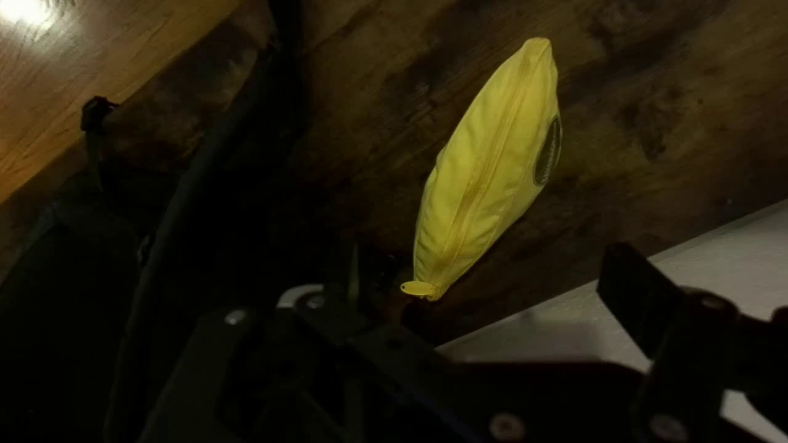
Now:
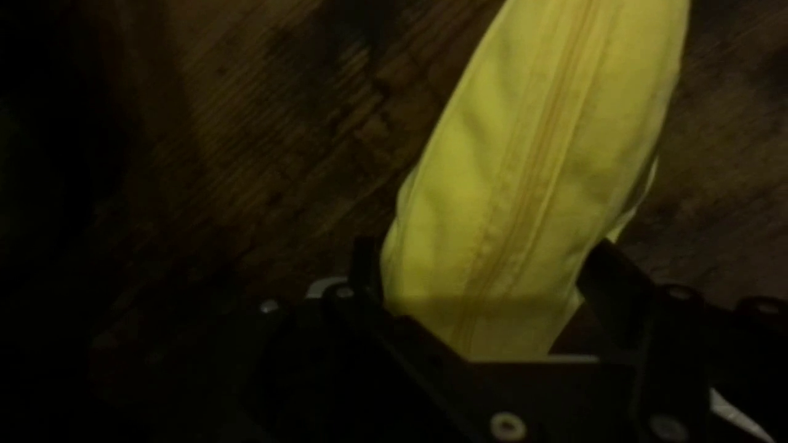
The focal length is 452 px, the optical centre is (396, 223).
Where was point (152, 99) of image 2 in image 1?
[329, 97]
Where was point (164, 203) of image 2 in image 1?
[323, 145]
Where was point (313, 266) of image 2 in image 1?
[387, 185]
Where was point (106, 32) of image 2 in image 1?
[316, 68]
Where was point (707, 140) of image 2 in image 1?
[592, 145]
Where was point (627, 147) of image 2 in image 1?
[528, 144]
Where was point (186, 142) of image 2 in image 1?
[339, 118]
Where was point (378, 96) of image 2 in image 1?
[430, 107]
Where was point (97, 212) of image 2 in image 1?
[292, 145]
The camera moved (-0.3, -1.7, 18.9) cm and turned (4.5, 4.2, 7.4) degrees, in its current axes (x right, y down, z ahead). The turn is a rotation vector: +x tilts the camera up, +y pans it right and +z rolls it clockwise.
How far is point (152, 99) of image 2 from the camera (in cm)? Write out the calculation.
Same point in image 1: (329, 97)
Lens distortion: small
With the camera's turn undone = (329, 97) rotated by (-4.5, -4.2, -7.4) degrees = (283, 145)
Parallax in x = 283 − 152 = 131 px
Pixels from centre = 283 − 396 = -113 px
Depth = (focal length × move right − pixels from centre × move ahead) / parallax = (452 × (-0.3) − (-113) × 18.9) / 131 = (-135.6 − (-2135.7)) / 131 = 2000.1 / 131 = 15.3 cm
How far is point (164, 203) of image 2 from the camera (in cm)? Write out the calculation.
Same point in image 1: (323, 145)
Lens distortion: small
With the camera's turn undone = (323, 145) rotated by (-4.5, -4.2, -7.4) degrees = (282, 192)
Parallax in x = 282 − 164 = 118 px
Pixels from centre = 282 − 396 = -114 px
Depth = (focal length × move right − pixels from centre × move ahead) / parallax = (452 × (-0.3) − (-114) × 18.9) / 118 = (-135.6 − (-2154.6)) / 118 = 2019 / 118 = 17.1 cm
